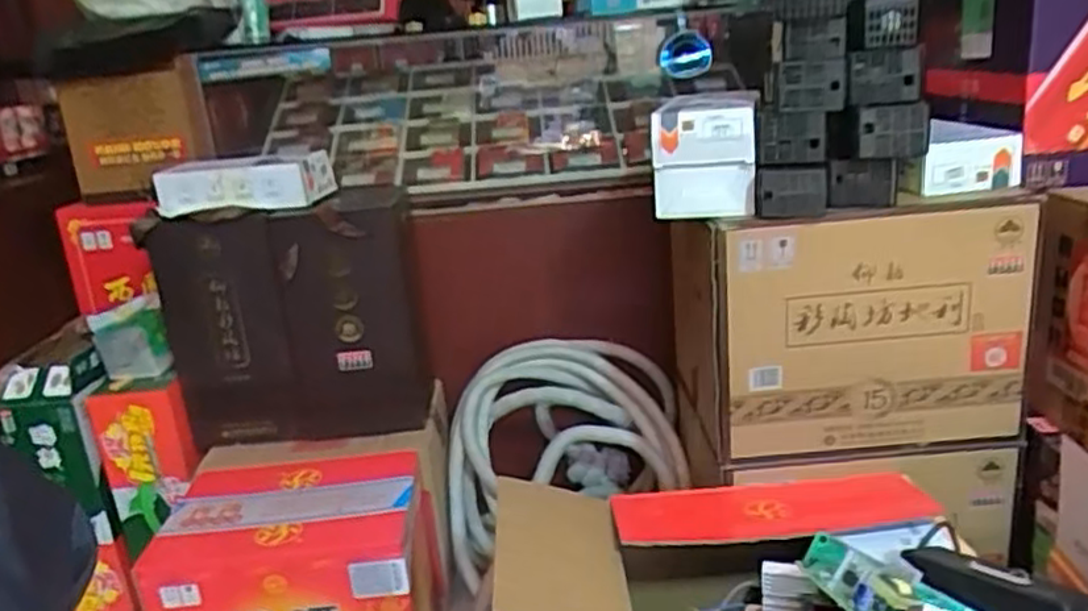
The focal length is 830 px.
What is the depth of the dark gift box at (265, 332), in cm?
128.0
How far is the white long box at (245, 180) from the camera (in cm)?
125.2
